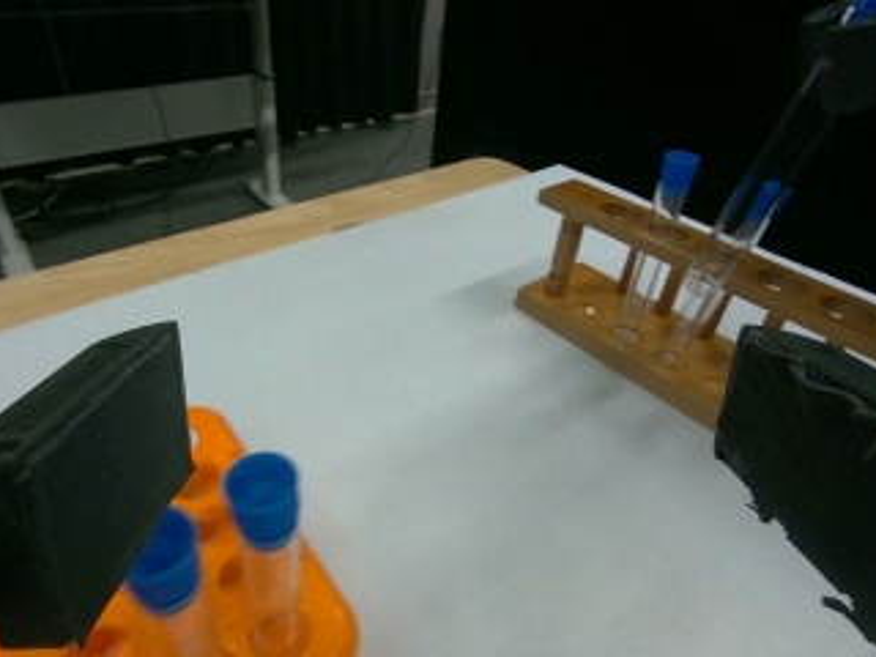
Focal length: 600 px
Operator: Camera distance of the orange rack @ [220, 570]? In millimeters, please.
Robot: approx. 188 millimeters
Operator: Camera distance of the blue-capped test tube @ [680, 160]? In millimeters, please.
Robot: approx. 296 millimeters
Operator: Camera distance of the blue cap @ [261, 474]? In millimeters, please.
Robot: approx. 132 millimeters
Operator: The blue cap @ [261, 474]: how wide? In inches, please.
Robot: approx. 0.6 inches
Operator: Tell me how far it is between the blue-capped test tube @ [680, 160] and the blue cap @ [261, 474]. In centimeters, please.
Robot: approx. 26.5 centimeters
